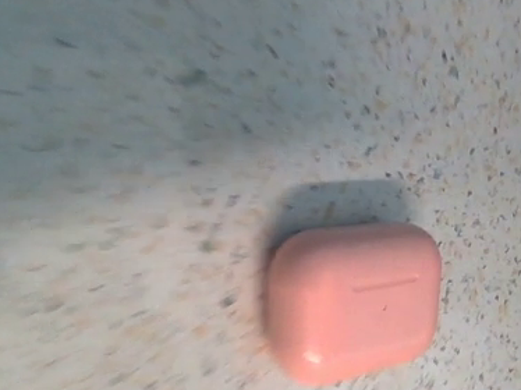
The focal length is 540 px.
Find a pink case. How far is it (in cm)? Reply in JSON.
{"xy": [354, 301], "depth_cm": 14.7}
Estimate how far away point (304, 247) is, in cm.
14.7
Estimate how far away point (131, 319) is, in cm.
13.9
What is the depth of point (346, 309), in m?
0.15
